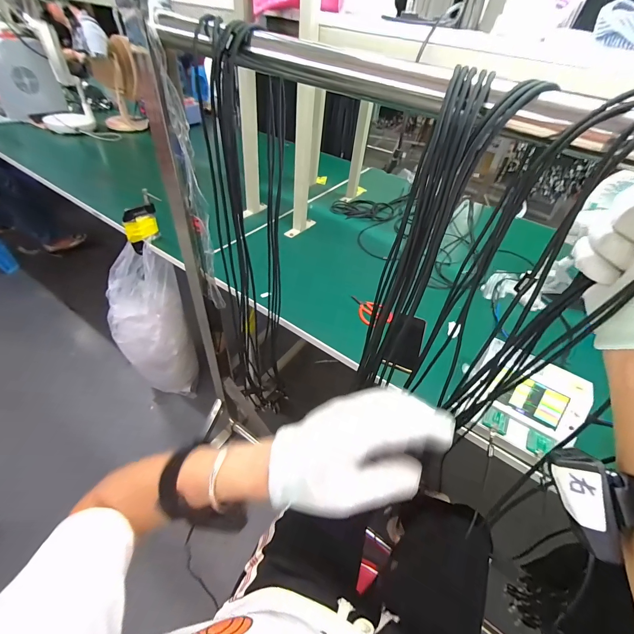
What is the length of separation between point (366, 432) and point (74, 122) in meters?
1.727

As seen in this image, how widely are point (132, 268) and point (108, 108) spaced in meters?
1.266

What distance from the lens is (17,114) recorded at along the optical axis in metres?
1.306

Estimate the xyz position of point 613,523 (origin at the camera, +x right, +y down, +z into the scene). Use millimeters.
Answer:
(207, 144, 212)

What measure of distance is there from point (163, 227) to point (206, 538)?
75.7 centimetres

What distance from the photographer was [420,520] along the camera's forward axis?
25.01 inches

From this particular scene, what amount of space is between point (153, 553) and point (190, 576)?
0.088 meters

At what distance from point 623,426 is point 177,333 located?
1.071m

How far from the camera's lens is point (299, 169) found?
81.3cm

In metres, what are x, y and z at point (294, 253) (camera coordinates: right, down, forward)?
(-0.071, -0.200, 0.951)

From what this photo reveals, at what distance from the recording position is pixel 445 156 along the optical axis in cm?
22.3

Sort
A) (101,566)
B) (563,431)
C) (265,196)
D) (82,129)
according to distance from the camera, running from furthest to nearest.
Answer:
1. (82,129)
2. (265,196)
3. (563,431)
4. (101,566)

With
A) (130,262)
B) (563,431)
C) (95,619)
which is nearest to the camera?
(95,619)

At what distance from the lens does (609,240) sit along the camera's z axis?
225 millimetres

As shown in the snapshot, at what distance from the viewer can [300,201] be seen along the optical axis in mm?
878

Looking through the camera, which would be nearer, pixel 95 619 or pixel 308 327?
pixel 95 619

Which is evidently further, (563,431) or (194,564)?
(194,564)

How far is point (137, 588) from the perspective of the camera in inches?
19.67

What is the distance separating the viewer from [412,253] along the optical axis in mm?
269

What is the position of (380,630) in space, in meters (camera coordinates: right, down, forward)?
(0.087, 0.426, 0.411)

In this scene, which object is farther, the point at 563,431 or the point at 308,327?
the point at 308,327

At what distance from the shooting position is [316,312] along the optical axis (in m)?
1.025

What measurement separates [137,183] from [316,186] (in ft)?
4.381
